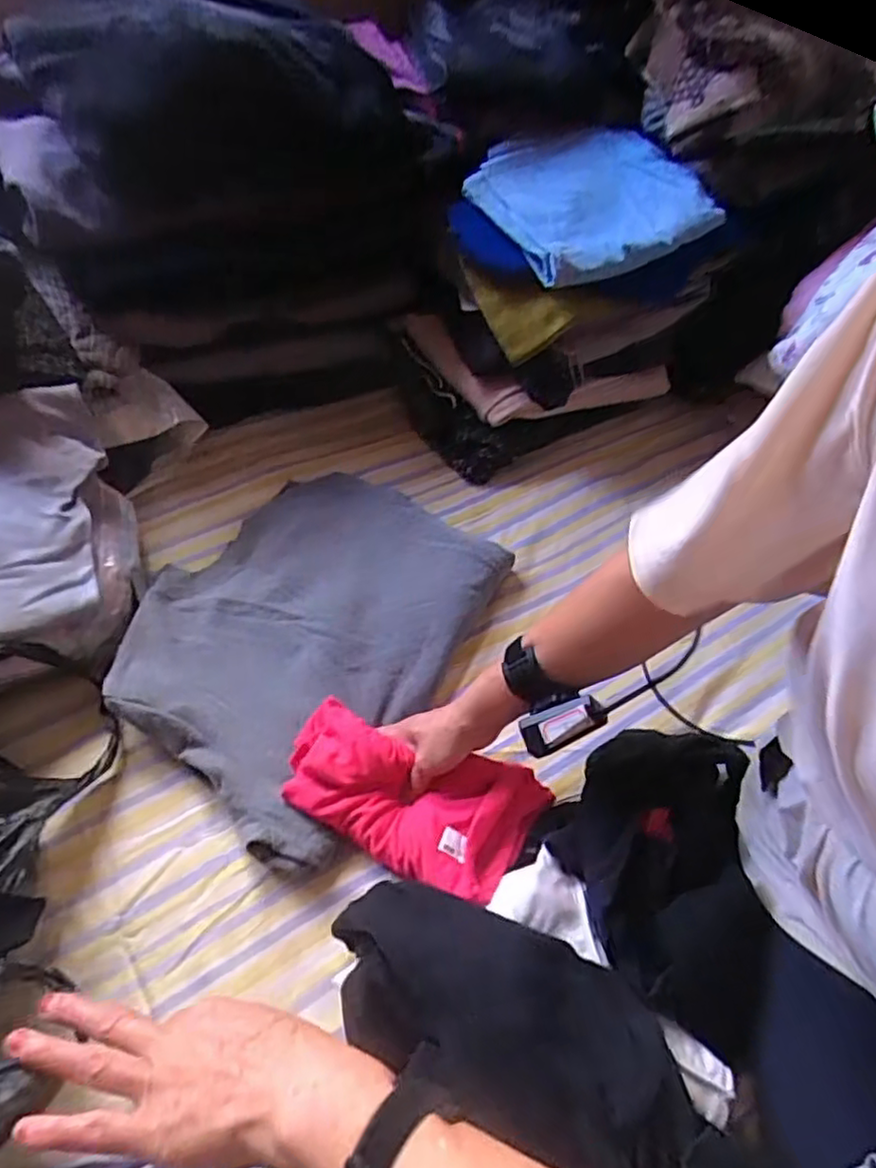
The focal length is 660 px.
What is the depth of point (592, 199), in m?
0.847
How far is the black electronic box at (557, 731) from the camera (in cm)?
55.6
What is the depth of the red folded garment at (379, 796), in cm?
62.6
